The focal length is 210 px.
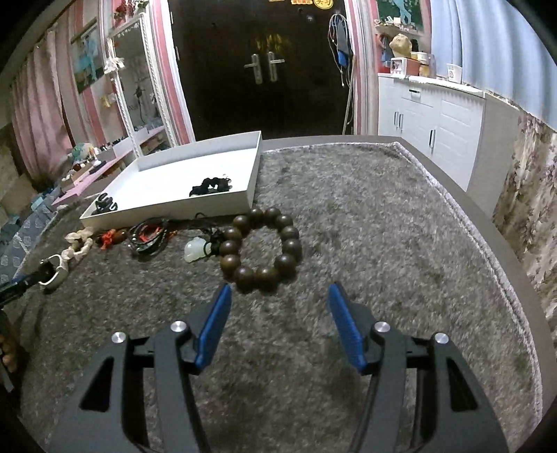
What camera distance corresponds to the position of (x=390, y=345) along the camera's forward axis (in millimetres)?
62

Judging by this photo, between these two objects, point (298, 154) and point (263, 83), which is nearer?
point (298, 154)

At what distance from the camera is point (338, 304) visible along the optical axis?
0.095 m

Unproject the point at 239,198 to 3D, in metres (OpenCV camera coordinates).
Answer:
(-0.046, -0.035, 0.242)

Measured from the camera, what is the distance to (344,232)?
215 mm

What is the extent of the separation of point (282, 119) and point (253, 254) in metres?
1.736

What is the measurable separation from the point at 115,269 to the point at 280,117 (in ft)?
5.785

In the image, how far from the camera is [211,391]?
111mm

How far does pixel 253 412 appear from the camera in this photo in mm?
100

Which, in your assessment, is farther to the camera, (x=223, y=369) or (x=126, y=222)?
(x=126, y=222)

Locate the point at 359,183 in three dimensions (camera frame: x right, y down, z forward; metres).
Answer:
(0.113, -0.064, 0.283)

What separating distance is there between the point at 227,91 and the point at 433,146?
155.9 centimetres

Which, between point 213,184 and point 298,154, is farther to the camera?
point 298,154

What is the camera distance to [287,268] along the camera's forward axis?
0.175 m

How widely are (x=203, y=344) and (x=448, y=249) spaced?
235mm

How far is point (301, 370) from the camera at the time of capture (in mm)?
121

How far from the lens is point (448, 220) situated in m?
0.206

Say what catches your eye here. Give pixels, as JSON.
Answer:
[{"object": "wooden bead bracelet", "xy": [261, 249]}]
